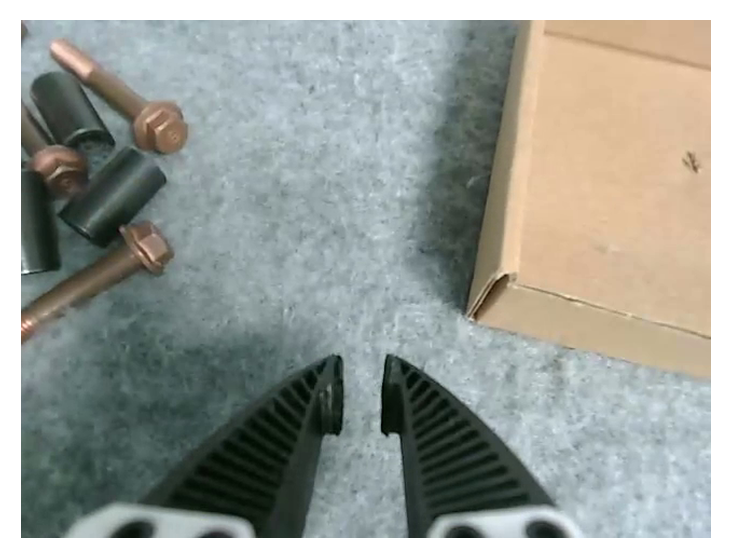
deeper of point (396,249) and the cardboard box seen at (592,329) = Point (396,249).
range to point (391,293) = 0.171 m.
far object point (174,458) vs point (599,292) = Point (599,292).
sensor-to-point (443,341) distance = 0.165 m.
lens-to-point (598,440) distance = 0.156 m.
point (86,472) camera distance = 0.143 m.
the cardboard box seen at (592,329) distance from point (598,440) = 0.038 m.
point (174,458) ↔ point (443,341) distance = 0.091 m.
